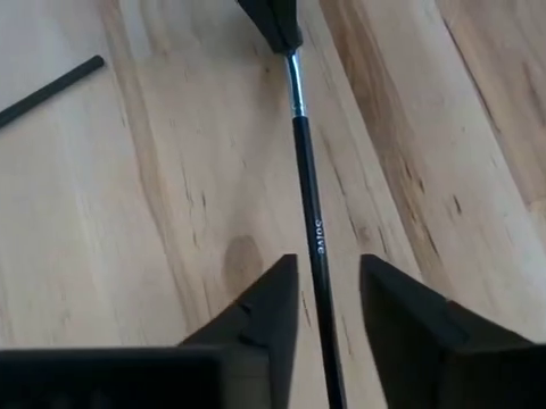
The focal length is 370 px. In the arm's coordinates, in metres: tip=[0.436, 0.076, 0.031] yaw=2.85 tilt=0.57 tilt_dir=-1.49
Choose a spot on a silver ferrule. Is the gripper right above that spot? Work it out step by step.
Silver ferrule: at (294, 64)
Spot straight below the gripper: (347, 268)
Gap right in the image ≈ -0.020 m
Gap up in the image ≈ 0.083 m
Image right, in the arm's axes = (cos(yaw), sin(yaw)) = (cos(2.85), sin(2.85)) = (-0.958, 0.287)
Image up, in the arm's axes = (-sin(yaw), cos(yaw)) = (-0.287, -0.958)
Move = gap right × image right + gap up × image up = -0.020 × (-0.958, 0.287) + 0.083 × (-0.287, -0.958) = (-0.005, -0.085) m
Goal = tip + move = (0.436, 0.076) + (-0.005, -0.085) = (0.431, -0.009) m
Length of the move = √((-0.005)² + (-0.085)²) = 0.085 m
Lined up (within 0.02 m)? 0.085 ≥ 0.02, so no
